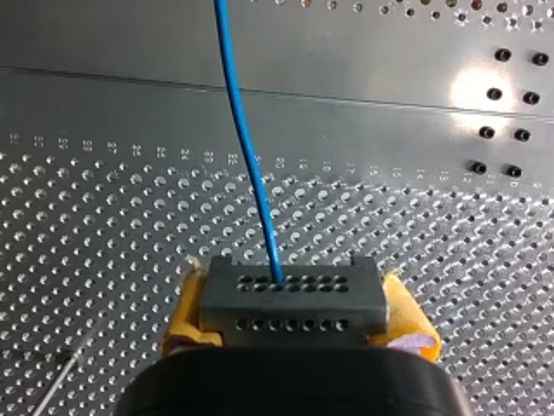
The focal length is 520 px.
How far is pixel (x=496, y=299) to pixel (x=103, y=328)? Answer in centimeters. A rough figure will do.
Roughly 37 cm.
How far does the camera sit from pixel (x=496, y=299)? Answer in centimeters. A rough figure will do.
48 cm, roughly.
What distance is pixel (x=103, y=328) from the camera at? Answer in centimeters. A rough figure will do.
About 49 cm.
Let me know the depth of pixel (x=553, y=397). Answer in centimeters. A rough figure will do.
Depth: 51 cm.
